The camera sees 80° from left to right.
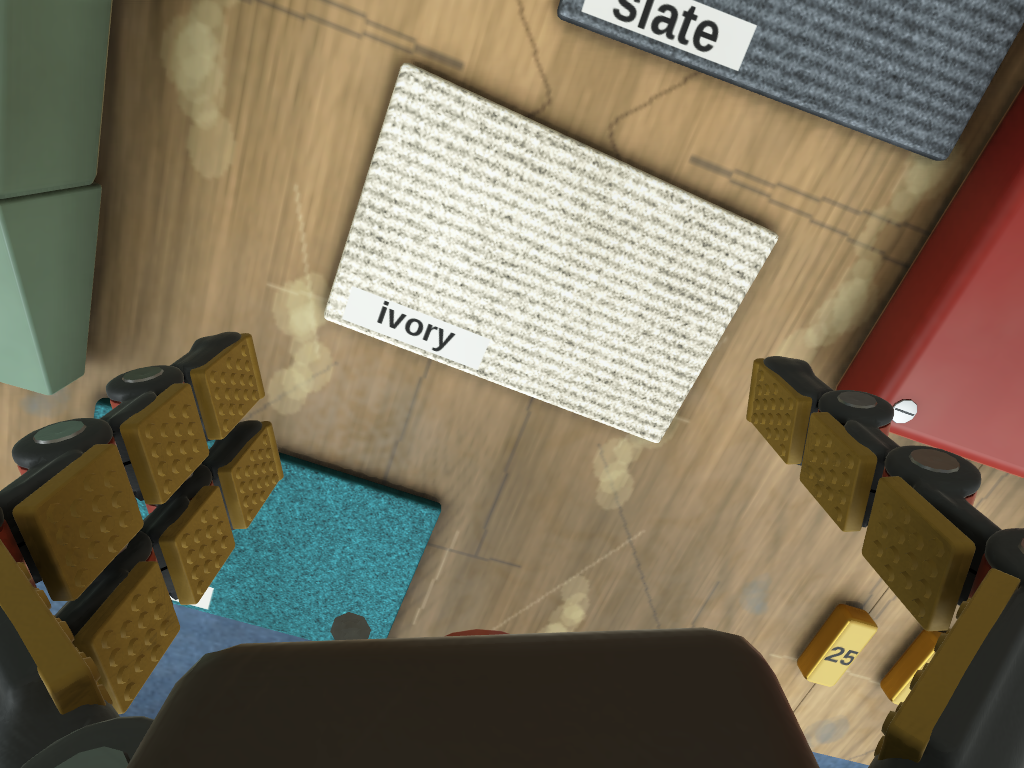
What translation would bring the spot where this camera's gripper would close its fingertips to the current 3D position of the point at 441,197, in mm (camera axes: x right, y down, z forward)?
(-33, -93, 124)

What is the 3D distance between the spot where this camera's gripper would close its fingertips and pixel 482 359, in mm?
159

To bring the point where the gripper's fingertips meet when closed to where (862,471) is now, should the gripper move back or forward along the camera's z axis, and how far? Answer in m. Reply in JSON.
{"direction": "back", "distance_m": 0.051}

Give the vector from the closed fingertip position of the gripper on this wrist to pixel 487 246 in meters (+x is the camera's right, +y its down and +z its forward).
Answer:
(-0.011, -0.072, 0.134)

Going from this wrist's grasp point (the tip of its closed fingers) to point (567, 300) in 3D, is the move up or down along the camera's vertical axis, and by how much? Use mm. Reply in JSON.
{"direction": "up", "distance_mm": 47}

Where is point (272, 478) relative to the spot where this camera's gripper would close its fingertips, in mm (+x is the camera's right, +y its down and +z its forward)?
(-66, 23, 1)

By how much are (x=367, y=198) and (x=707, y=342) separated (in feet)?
0.622

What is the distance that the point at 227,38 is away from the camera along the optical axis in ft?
0.892

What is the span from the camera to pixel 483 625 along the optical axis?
41.4 cm

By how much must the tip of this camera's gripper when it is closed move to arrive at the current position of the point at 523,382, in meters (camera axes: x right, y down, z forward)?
(0.007, -0.004, 0.164)

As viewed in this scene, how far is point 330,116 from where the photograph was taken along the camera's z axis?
28.6 cm

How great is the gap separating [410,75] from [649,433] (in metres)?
0.220

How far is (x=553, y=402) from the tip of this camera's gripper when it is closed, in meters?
0.171

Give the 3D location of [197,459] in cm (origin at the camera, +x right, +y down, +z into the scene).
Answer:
(-6.9, 1.6, 13.3)

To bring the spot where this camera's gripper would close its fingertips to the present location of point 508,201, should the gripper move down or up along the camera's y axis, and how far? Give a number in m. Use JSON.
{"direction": "up", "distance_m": 0.092}

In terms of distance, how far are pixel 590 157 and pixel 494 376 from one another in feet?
0.397

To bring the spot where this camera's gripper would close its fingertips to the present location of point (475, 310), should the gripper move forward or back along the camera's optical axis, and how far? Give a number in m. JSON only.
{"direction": "forward", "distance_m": 0.147}

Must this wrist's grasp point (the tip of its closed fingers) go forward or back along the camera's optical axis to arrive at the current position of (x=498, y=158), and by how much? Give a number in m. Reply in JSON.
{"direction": "forward", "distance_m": 0.118}

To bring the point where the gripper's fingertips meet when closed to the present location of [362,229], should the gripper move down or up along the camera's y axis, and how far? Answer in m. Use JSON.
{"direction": "up", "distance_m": 0.079}

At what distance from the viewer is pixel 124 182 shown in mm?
295
